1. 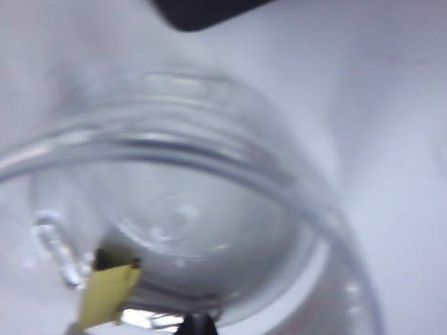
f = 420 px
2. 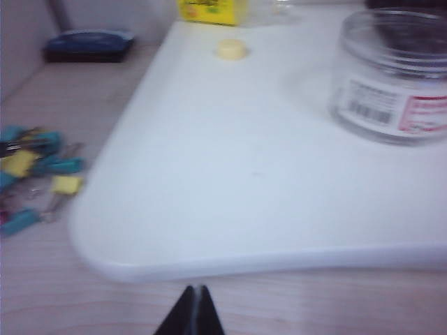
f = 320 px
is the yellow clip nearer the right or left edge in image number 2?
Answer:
left
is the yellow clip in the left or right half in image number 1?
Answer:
left
